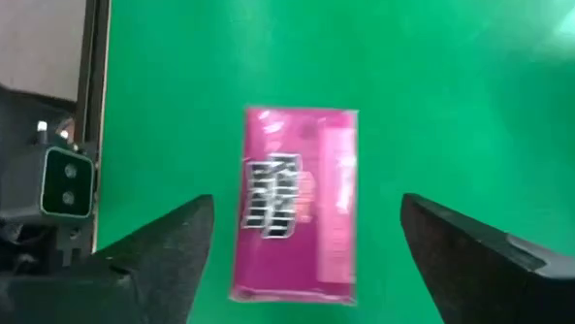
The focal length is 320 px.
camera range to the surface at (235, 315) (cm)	21.6
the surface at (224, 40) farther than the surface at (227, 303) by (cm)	5.6
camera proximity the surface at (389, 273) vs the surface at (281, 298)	surface at (281, 298)
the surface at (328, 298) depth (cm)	10.6
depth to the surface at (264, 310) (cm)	21.6
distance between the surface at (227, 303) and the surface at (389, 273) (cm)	11.5
